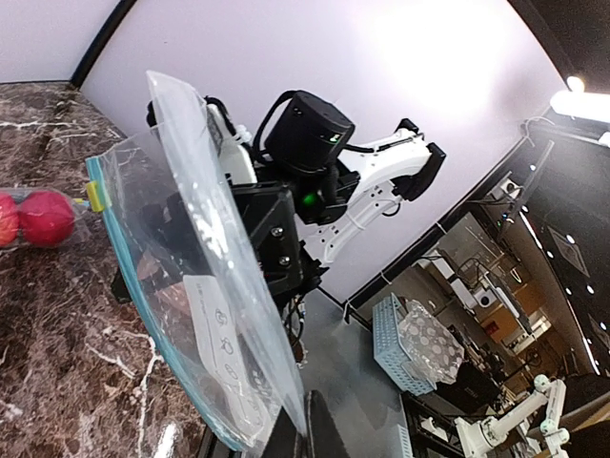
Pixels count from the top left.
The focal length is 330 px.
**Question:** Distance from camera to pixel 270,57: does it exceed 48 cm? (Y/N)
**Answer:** Y

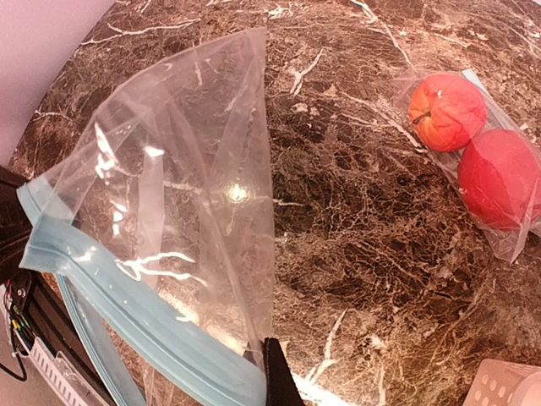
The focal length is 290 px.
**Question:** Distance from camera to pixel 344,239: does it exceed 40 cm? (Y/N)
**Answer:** N

